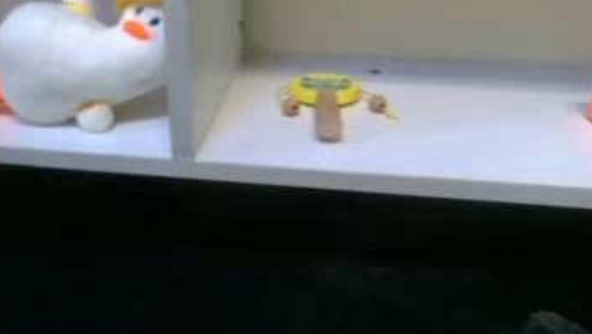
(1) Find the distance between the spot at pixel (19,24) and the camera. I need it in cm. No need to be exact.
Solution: Around 32 cm.
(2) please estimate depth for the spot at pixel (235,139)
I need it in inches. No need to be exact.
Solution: Around 13 in.
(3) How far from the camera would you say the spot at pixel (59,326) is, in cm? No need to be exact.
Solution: 32 cm or so.
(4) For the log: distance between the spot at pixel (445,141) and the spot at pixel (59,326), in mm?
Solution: That's roughly 256 mm.
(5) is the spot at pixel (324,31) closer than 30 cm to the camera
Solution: Nope
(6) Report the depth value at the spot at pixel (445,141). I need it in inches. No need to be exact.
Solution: Around 14 in.
